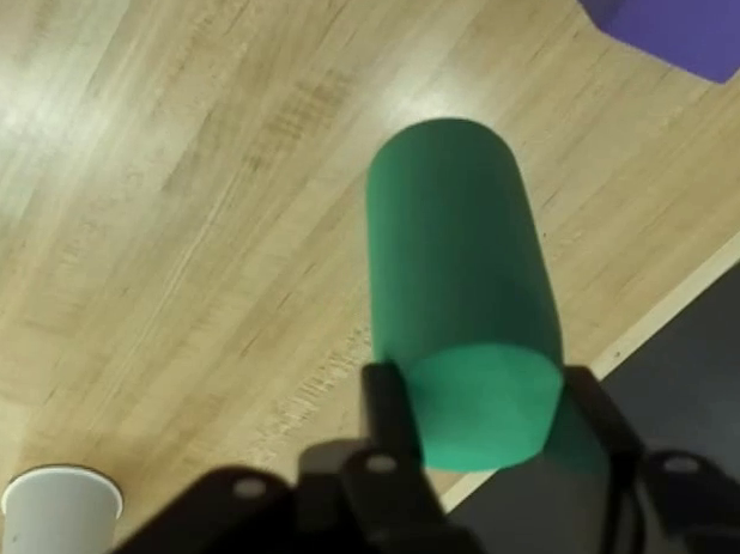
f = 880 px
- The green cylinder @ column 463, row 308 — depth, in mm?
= 166
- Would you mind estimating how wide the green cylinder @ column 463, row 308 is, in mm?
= 37
